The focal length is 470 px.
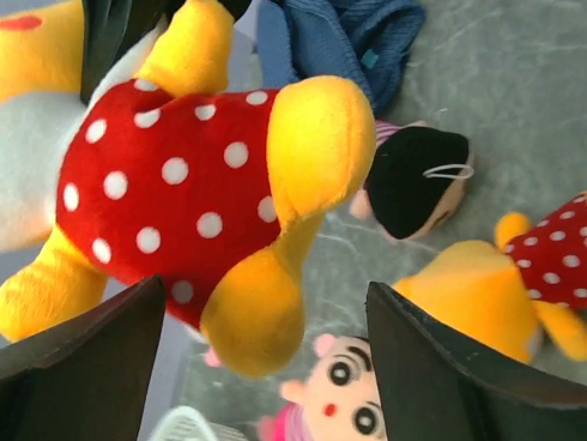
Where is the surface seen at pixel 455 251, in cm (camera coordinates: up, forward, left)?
(-2.7, 40.9, -14.1)

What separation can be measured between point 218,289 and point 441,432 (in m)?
0.087

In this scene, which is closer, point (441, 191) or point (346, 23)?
point (441, 191)

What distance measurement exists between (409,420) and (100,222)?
4.36 inches

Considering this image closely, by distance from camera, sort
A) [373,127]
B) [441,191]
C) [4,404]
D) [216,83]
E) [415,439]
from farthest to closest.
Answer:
[441,191] → [216,83] → [373,127] → [415,439] → [4,404]

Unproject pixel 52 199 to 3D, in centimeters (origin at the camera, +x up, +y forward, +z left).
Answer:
(0.7, 16.2, 8.5)

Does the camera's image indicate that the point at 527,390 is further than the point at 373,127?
No

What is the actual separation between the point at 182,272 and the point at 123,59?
8.1 centimetres

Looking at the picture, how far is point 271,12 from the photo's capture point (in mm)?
689

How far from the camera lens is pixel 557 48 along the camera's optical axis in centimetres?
46.5

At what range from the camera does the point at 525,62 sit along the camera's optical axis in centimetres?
48.6

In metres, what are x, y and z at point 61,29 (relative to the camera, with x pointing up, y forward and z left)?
(0.075, 0.184, 0.092)

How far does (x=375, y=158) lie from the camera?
466 mm

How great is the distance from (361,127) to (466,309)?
0.262 m

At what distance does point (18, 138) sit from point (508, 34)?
20.08 inches

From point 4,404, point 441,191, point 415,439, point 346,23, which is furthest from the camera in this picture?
point 346,23

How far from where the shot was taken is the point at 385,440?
1.260ft

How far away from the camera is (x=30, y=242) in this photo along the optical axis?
17.3 centimetres

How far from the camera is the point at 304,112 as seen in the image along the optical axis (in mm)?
145

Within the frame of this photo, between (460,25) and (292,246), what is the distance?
0.512 metres

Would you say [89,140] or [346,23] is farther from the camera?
[346,23]

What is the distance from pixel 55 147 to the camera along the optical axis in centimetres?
16.0

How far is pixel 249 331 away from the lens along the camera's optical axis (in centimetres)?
14.6
